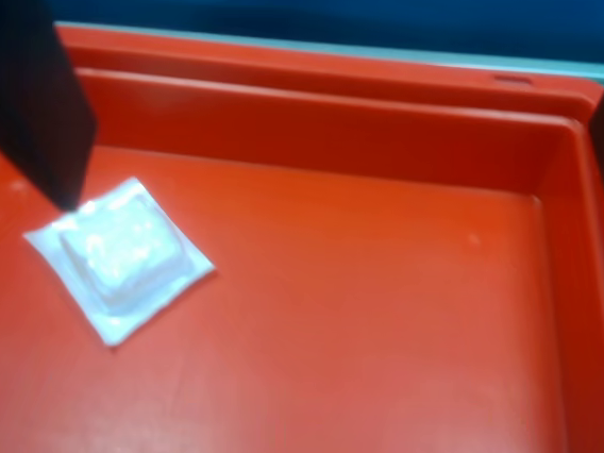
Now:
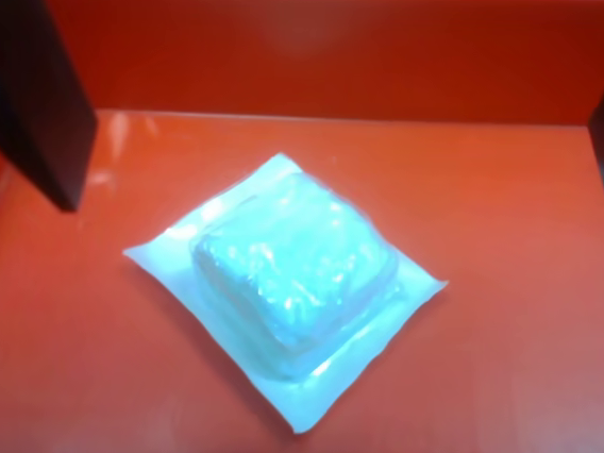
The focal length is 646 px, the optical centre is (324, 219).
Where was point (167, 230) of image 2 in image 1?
[52, 223]
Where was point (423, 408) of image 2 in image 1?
[187, 336]
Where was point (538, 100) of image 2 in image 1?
[302, 157]
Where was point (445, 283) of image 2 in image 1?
[217, 267]
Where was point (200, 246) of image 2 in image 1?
[62, 235]
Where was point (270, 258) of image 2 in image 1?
[100, 245]
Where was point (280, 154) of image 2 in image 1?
[133, 179]
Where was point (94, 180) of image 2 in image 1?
[11, 187]
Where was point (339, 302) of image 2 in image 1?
[139, 273]
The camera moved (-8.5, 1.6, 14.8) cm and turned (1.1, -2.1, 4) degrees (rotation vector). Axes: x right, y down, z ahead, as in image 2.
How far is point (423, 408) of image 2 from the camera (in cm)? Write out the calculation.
Match in image 1: (187, 336)
Lens distortion: small
Without the rotation = (187, 336) rotated by (-1.1, 2.1, -4) degrees = (220, 356)
Disparity in x = 220 - 423 = -203 px
Pixels from centre = 220 - 324 = -104 px
Depth = (focal length * move right - pixels from centre * move ahead) / disparity = (646 * (-8.5) - (-104) * 14.8) / (-203) = (-5491 - (-1539.2)) / (-203) = -3951.8 / (-203) = 19.5 cm
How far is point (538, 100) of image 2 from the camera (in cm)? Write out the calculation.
Match in image 1: (302, 157)
Lens distortion: small
Without the rotation = (302, 157) rotated by (-1.1, 2.1, -4) degrees = (322, 170)
Disparity in x = 322 - 538 = -216 px
Pixels from centre = 322 - 324 = -2 px
Depth = (focal length * move right - pixels from centre * move ahead) / disparity = (646 * (-8.5) - (-2) * 14.8) / (-216) = (-5491 - (-29.6)) / (-216) = -5461.4 / (-216) = 25.3 cm
